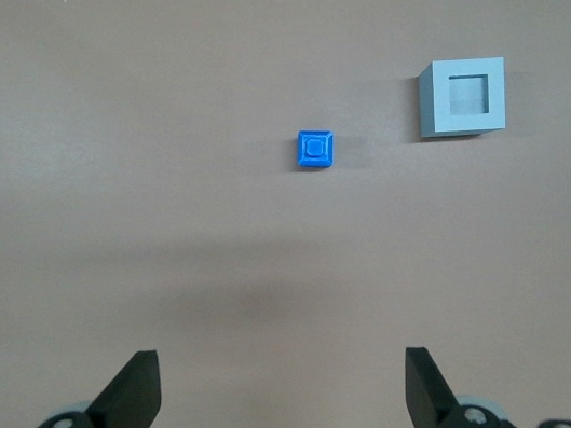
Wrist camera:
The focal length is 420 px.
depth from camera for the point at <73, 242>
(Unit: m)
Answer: Around 0.662 m
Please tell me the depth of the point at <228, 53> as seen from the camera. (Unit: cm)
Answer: Around 61.4 cm
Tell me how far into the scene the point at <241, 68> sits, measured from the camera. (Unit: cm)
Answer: Around 61.5 cm
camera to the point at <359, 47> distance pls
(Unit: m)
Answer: Around 0.596 m
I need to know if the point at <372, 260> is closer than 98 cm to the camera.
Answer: Yes
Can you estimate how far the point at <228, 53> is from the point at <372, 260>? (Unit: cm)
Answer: Around 37.6 cm
